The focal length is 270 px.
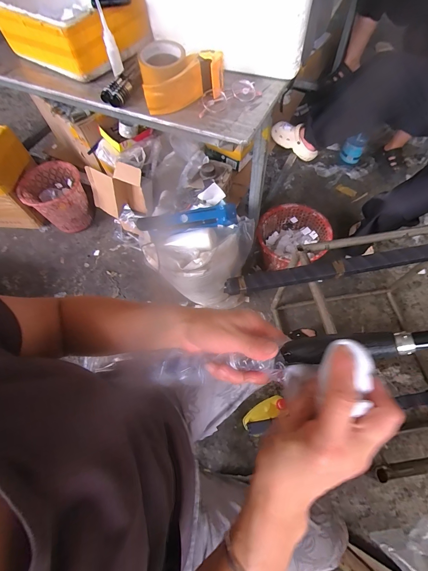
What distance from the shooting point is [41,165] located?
4.183ft

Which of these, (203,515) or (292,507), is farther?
(203,515)

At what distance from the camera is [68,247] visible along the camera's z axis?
4.408 ft

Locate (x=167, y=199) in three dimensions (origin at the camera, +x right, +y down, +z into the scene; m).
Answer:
(-0.165, -0.304, 0.941)

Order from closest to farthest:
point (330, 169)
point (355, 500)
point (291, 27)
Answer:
point (291, 27), point (355, 500), point (330, 169)

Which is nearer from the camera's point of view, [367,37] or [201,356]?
[201,356]

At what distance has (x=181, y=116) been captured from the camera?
0.529 meters

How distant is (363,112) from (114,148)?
3.305 ft

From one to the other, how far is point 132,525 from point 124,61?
2.745 feet

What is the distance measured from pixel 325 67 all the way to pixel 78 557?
7.104ft

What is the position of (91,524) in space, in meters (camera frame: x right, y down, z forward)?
(-0.091, 0.179, 0.200)

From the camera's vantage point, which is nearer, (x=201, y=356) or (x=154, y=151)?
(x=201, y=356)

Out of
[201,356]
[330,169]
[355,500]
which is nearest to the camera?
[201,356]

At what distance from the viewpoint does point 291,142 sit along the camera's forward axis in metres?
1.288

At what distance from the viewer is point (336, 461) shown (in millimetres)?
193

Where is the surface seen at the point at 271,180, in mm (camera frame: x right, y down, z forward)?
(324, -596, 1514)

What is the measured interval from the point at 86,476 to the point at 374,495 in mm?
1097

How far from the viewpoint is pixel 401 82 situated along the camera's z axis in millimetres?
896

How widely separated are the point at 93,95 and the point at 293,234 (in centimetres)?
85.8

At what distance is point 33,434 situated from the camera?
0.644 ft

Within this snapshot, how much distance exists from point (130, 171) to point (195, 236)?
49.0 cm

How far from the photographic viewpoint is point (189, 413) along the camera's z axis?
0.509 metres

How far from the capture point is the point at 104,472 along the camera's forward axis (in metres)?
0.226
